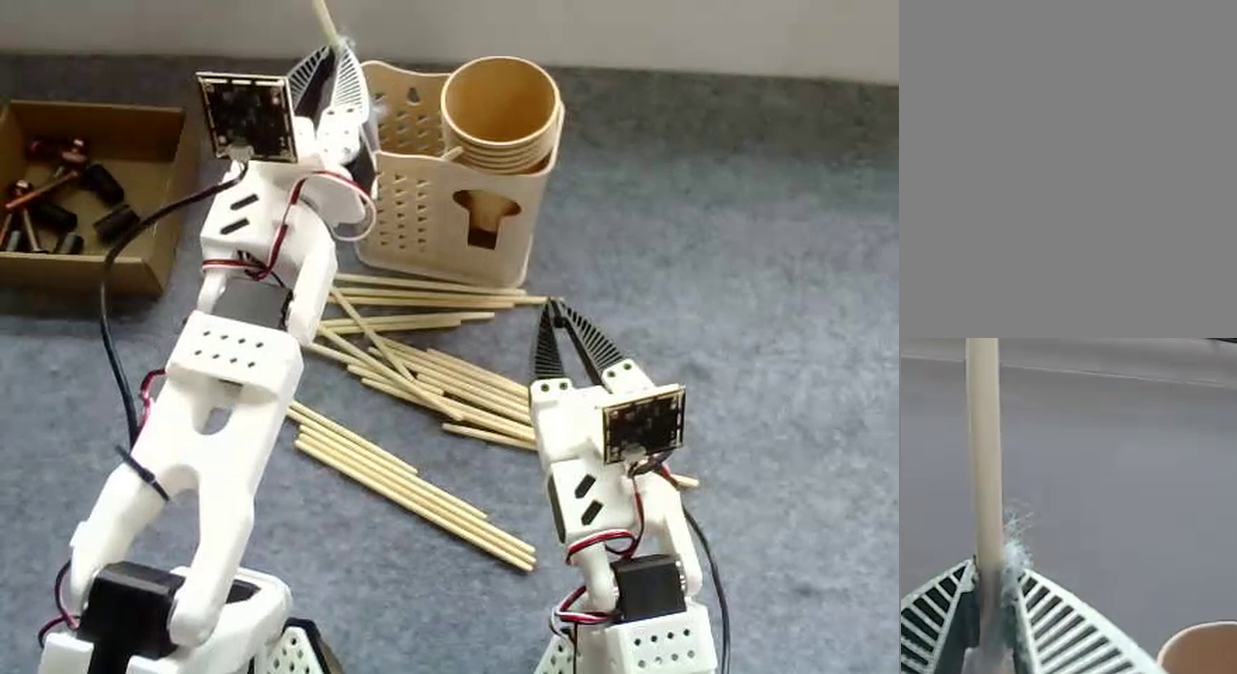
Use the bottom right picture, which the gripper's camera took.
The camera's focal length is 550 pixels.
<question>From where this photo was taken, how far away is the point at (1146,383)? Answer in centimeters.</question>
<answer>33.2</answer>
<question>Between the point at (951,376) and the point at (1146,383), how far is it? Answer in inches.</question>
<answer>4.7</answer>
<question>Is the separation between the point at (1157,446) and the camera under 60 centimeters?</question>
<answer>yes</answer>
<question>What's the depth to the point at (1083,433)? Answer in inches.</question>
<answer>14.7</answer>
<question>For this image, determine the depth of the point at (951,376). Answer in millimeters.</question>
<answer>333</answer>
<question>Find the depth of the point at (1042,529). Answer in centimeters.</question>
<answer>39.5</answer>
